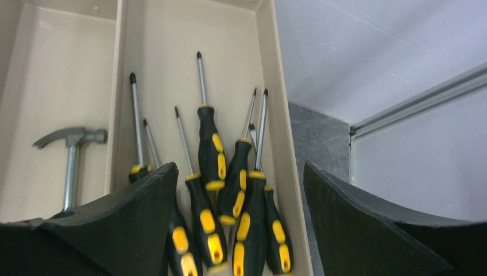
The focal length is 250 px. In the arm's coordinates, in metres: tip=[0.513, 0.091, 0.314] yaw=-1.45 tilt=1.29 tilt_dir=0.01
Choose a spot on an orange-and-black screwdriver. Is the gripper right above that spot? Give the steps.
Orange-and-black screwdriver: at (207, 225)
Spot straight below the gripper: (208, 191)
Offset right in the picture ≈ 0.000 m
Offset up in the picture ≈ -0.030 m
Picture right, in the arm's axes = (cos(yaw), sin(yaw)) = (cos(-1.45), sin(-1.45)) = (0.121, -0.993)
Picture up, in the arm's axes = (-sin(yaw), cos(yaw)) = (0.993, 0.121)
Move = offset right × picture right + offset up × picture up = 0.000 × (0.121, -0.993) + (-0.030) × (0.993, 0.121) = (-0.030, -0.004) m
New position = tip + move = (0.513, 0.091) + (-0.030, -0.004) = (0.483, 0.087) m
Length of the move = √((-0.030)² + (-0.004)²) = 0.030 m
Lined up (within 0.02 m)? 0.030 ≥ 0.02, so no
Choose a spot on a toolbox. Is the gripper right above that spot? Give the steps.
Toolbox: at (76, 43)
Spot straight below the gripper: (208, 191)
Offset right in the picture ≈ -0.157 m
Offset up in the picture ≈ 0.183 m
Picture right, in the arm's axes = (cos(yaw), sin(yaw)) = (cos(-1.45), sin(-1.45)) = (0.121, -0.993)
Picture up, in the arm's axes = (-sin(yaw), cos(yaw)) = (0.993, 0.121)
Move = offset right × picture right + offset up × picture up = -0.157 × (0.121, -0.993) + 0.183 × (0.993, 0.121) = (0.163, 0.178) m
New position = tip + move = (0.513, 0.091) + (0.163, 0.178) = (0.676, 0.269) m
Length of the move = √(0.163² + 0.178²) = 0.241 m
Lined up (within 0.02 m)? 0.241 ≥ 0.02, so no
